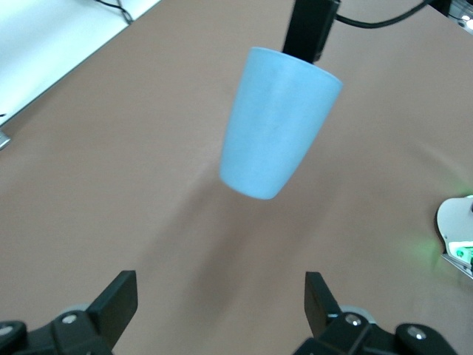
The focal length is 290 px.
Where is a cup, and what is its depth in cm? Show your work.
Location: (279, 122)
Edges: (248, 195), (299, 59)
Size in the image = √((299 - 248)² + (195 - 59)²) = 145 px
Physical size ≈ 14.6 cm
Distance = focal length · physical size / size in the image = 290 · 14.6 / 145 = 29.2 cm
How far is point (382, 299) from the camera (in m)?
0.638
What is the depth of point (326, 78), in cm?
26.5
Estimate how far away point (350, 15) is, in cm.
88.0
